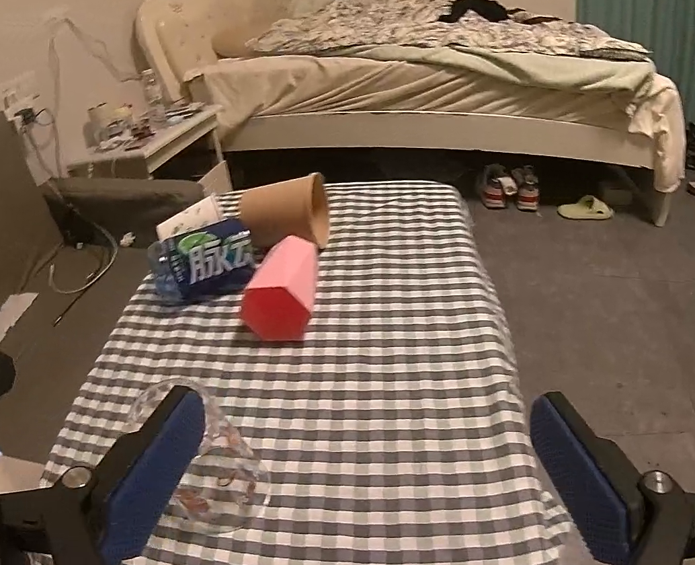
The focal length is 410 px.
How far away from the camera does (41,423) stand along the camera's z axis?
54.2 centimetres

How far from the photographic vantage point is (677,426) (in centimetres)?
70.9

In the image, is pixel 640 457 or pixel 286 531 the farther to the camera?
pixel 640 457

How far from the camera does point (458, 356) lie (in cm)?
34.1

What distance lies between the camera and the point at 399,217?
530 mm

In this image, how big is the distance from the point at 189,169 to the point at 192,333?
1.211m

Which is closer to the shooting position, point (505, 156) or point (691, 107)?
point (505, 156)

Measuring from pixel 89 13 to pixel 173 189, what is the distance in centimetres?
94.5

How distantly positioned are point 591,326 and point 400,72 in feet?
3.355

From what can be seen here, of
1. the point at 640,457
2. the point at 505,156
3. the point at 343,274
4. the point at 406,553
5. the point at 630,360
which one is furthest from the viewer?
the point at 505,156

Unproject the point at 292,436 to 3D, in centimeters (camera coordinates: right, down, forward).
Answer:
(-4.2, 11.6, 29.6)

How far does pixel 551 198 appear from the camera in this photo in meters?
1.546

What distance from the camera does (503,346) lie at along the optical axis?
0.346 metres

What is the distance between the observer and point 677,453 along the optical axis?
658 millimetres

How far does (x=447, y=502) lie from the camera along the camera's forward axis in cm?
24.1

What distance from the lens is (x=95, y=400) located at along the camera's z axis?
32.8cm

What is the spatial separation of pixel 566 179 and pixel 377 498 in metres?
1.708

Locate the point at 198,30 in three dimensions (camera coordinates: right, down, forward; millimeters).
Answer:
(-686, -1124, 1530)

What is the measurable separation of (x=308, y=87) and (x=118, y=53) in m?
0.786

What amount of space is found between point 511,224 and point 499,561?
1384 millimetres

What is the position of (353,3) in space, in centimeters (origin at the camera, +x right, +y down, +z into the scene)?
(1.0, -125.8, 156.4)

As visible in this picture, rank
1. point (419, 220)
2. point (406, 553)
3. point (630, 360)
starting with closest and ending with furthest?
1. point (406, 553)
2. point (419, 220)
3. point (630, 360)

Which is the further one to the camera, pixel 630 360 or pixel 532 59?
pixel 532 59
